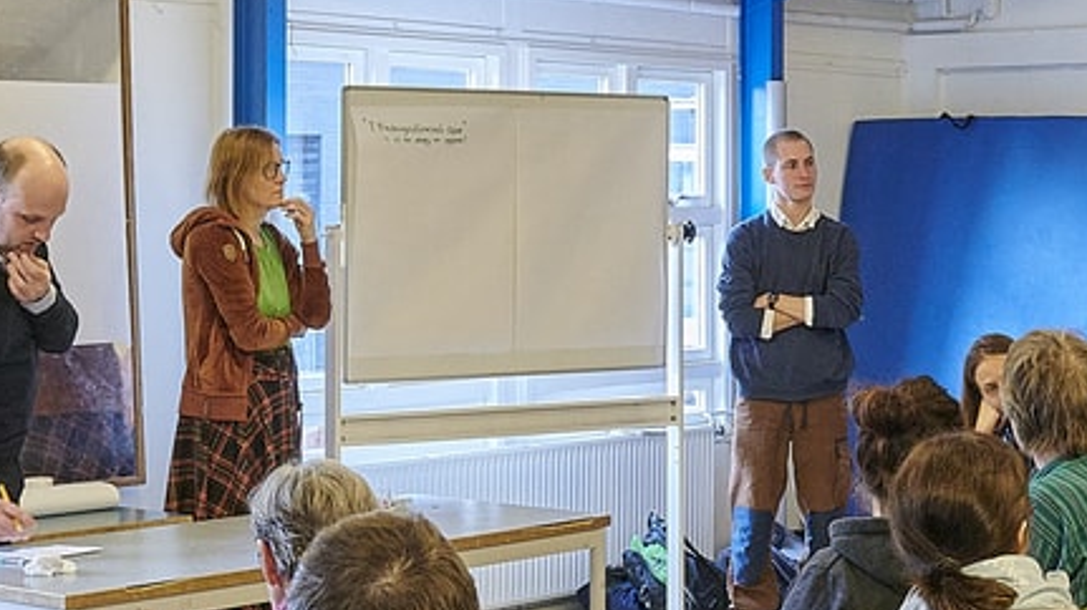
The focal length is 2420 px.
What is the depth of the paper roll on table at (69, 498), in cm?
567.2
